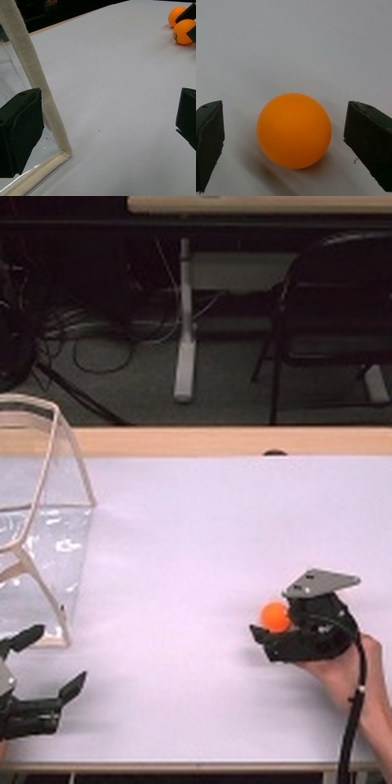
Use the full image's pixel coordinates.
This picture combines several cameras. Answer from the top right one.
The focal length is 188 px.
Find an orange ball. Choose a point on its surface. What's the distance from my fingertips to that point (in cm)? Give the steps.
Where the fingertips would meet: pixel (283, 112), depth ≈ 11.2 cm
Orange ball: pixel (294, 129), depth ≈ 8.6 cm
Forward = object depth - fingertip depth = 8.6 - 11.2 = -2.6 cm
Right of the fingertips ≈ 0.3 cm
Down from the fingertips ≈ 0.6 cm
Straight-line distance = √(forward² + right² + down²) = √((-2.6)² + 0.3² + 0.6²) = 2.7 cm
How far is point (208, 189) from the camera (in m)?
0.108
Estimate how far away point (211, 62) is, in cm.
15.5
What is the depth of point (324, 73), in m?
0.147
